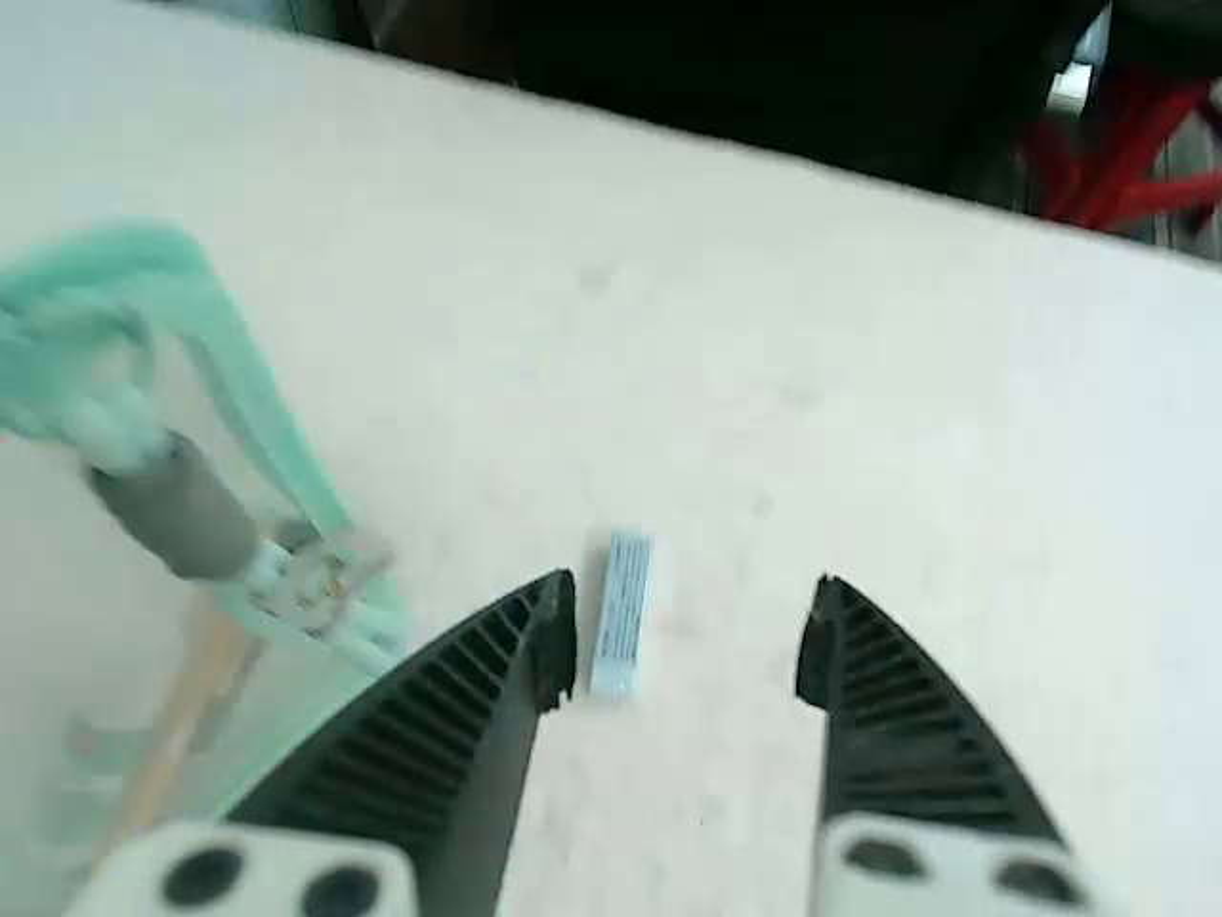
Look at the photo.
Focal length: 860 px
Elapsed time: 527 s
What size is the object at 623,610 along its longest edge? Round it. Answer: Around 7 cm long.
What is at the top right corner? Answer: A red frame, partly in view
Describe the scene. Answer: A gripper with two black ribbed fingers is open above a pale table, with a small light-blue striped block lying near the left finger. A blurry teal frame with a grey cylinder and a tan stick are on the left. Beyond the table's edge it is dark, with a red frame at the upper right.
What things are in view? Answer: A pale tabletop, a small striped light-blue block, a teal framed tool, a wooden-looking stick, black gripper fingers and a red frame in the background.
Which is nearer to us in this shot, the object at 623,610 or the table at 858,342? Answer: The object at 623,610 sits closer.
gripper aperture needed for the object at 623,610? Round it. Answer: Somewhere near 2 cm.
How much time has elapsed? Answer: 527 seconds
